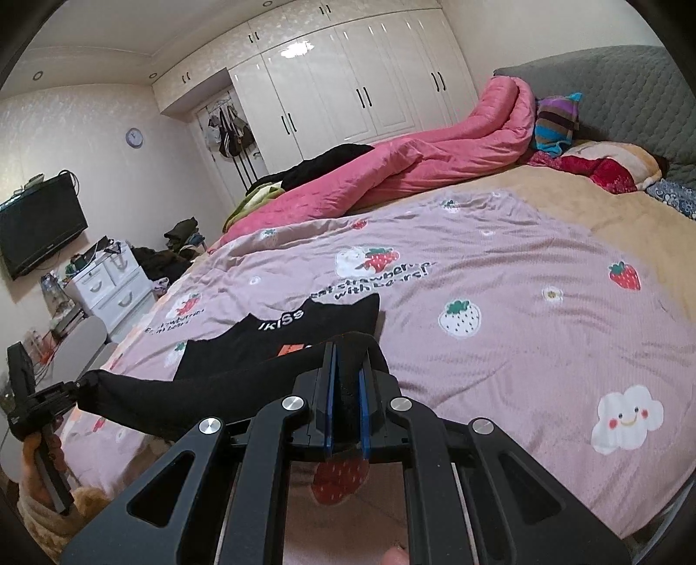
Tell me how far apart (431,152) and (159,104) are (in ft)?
10.681

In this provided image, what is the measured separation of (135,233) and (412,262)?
242.7cm

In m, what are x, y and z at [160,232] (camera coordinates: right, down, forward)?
(-1.816, -0.514, 2.112)

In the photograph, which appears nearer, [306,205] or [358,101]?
[306,205]

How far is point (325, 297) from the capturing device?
52.4 centimetres

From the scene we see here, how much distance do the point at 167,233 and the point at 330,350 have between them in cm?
262.7

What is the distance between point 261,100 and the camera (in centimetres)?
216.8

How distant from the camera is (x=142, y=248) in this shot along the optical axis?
5.360ft

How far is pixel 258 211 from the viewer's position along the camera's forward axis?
112.8 cm

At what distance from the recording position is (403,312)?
406mm

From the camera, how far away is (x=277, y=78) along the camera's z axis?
205.1cm

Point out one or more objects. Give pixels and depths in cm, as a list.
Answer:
- rumpled pink duvet [413, 165]: 99.1 cm

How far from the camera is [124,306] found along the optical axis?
1293 millimetres

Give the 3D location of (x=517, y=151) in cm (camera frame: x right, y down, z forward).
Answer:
(78.2, -61.0, 91.8)

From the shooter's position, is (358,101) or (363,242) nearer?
(363,242)

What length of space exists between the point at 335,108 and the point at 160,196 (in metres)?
2.006

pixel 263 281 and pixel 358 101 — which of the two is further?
pixel 358 101

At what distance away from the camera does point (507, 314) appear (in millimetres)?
313
